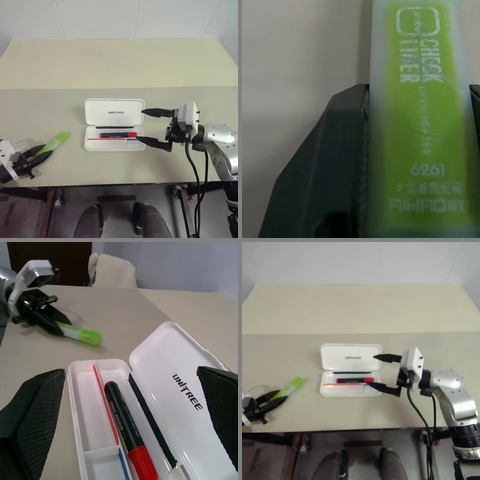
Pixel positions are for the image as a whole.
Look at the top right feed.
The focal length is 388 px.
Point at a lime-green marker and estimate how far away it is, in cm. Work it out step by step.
Position in the image: (422, 92)
Endpoints: (370, 101), (470, 101)
Span in pixels = 470 − 370 = 100 px
Actual span ≈ 2.4 cm
Depth = focal length × actual span ÷ span in pixels = 388 × 2.4 ÷ 100 = 9.3 cm
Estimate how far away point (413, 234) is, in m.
0.074
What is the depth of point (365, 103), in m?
0.089
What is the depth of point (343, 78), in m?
0.124
